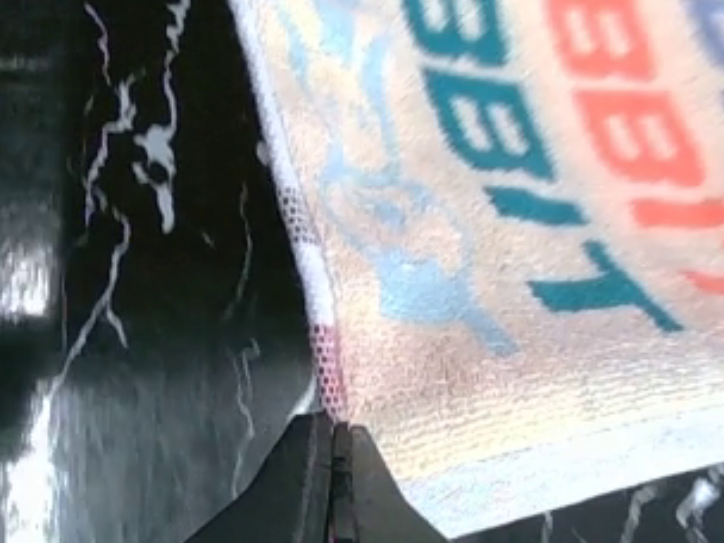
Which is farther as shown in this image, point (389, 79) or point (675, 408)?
point (389, 79)

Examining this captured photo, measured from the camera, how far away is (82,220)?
0.234 metres

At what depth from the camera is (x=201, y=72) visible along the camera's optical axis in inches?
9.83

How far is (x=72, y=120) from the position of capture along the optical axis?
23.3cm

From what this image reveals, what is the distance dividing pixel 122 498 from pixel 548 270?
12.5 centimetres

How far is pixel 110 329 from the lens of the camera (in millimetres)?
239

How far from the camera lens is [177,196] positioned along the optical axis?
247 millimetres

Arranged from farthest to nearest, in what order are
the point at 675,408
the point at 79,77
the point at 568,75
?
the point at 568,75 > the point at 79,77 > the point at 675,408

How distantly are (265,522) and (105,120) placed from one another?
0.165 metres

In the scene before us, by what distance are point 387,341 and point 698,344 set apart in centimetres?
9.3

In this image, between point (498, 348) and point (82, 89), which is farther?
point (82, 89)

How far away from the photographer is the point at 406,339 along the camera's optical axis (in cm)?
18.0

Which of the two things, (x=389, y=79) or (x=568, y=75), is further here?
(x=568, y=75)

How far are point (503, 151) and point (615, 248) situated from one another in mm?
40

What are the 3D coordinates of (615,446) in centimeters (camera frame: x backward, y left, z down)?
(-19.3, -5.3, 3.7)

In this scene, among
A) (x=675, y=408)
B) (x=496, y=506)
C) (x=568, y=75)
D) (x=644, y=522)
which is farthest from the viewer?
(x=644, y=522)

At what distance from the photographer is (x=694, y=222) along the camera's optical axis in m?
0.272

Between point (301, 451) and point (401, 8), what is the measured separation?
159mm

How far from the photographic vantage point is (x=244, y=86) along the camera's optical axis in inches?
10.07

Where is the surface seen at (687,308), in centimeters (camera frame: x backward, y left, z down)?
(-24.0, -8.3, 1.0)

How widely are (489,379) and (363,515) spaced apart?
89 mm

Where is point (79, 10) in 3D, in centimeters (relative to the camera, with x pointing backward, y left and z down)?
(-23.3, 7.0, -6.5)

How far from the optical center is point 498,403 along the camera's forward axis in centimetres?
18.0
